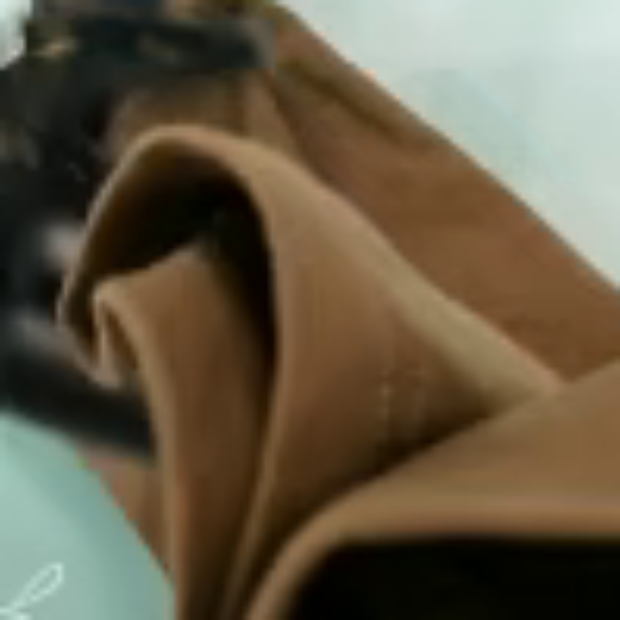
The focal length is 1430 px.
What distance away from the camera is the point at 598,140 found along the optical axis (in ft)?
1.49

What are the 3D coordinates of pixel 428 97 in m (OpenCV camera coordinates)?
(0.039, -0.070, 0.489)

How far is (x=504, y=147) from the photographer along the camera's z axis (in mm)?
470

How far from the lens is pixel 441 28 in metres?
0.49

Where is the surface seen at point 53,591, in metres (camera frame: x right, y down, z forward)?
(-0.095, 0.105, 0.521)

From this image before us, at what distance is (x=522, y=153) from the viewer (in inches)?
18.35

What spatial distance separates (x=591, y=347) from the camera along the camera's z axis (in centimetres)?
43.3

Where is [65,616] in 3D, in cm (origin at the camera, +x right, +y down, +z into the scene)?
(-8.9, 11.3, 51.5)

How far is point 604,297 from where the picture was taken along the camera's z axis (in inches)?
17.18

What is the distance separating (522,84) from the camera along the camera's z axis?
473 millimetres

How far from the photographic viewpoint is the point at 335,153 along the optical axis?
495 mm

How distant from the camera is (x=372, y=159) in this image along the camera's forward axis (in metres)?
0.49
